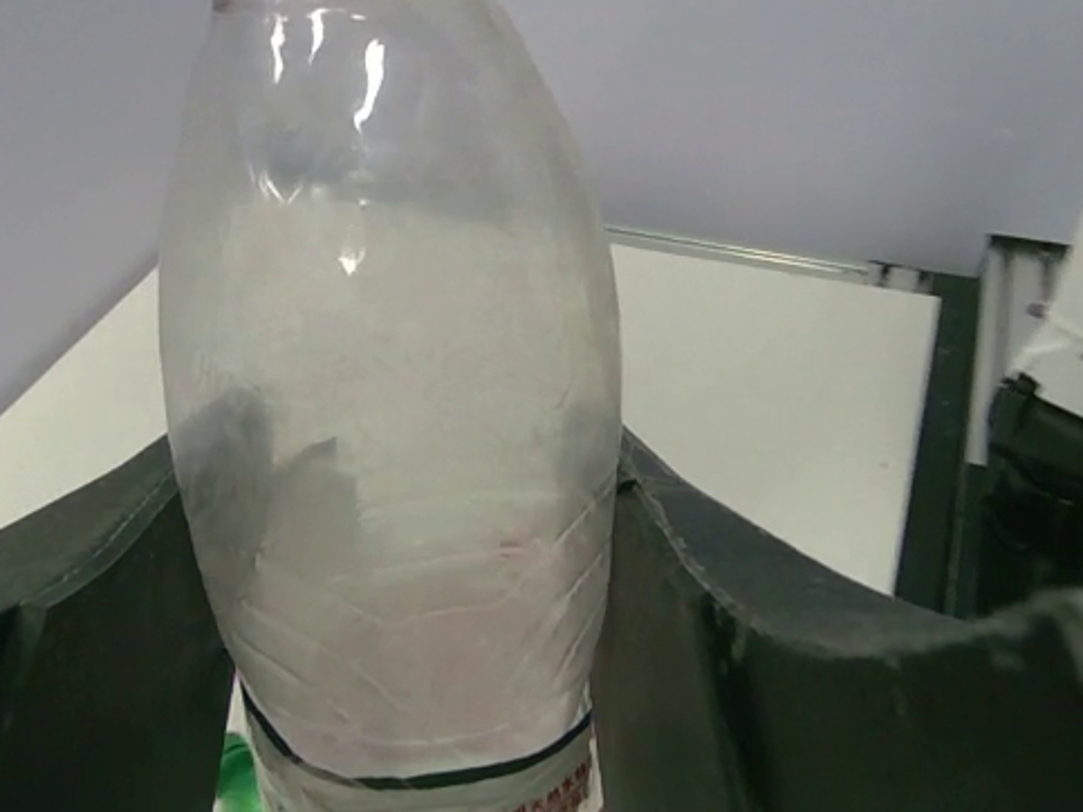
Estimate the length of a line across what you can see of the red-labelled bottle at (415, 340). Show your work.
True span ≈ 5.1 cm
Edge pixels: (162, 349), (617, 333)
Span in the image = √((617 − 162)² + (349 − 333)²) = 455 px
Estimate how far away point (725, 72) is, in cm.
83.2
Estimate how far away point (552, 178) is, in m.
0.102
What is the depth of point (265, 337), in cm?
9.7
